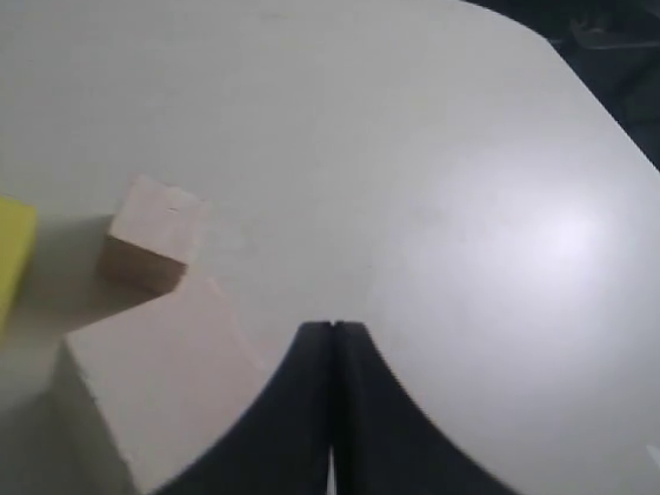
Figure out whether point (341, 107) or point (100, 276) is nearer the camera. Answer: point (100, 276)
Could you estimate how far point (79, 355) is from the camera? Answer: 26.4 cm
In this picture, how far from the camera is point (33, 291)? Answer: 35.0 cm
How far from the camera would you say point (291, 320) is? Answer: 41.9 cm
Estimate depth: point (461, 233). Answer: 55.1 cm
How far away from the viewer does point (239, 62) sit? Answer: 53.0 cm
